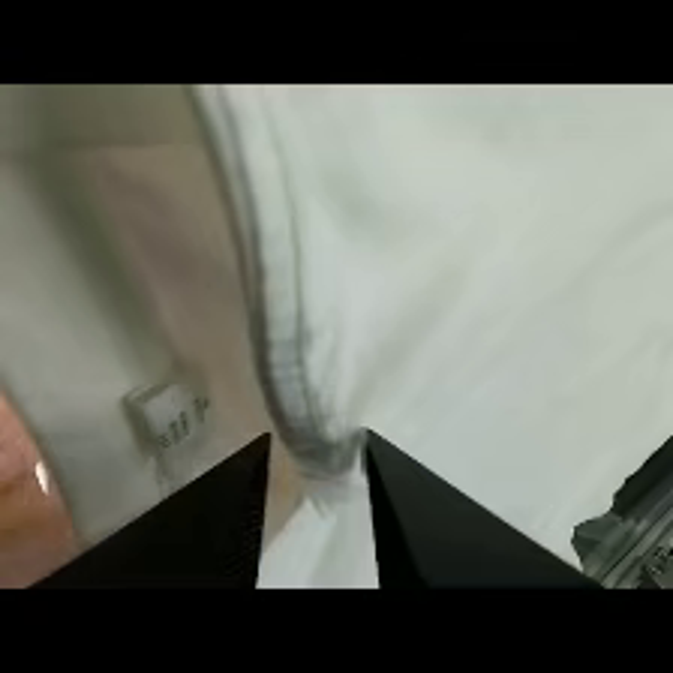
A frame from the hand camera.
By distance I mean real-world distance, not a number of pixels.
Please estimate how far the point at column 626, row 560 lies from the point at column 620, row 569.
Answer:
1 cm
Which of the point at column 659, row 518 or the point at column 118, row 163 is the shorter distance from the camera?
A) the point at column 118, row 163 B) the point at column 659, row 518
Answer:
A
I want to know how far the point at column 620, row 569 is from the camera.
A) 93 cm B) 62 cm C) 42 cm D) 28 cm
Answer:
B
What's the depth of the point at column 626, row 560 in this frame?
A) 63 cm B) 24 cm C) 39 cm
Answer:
A
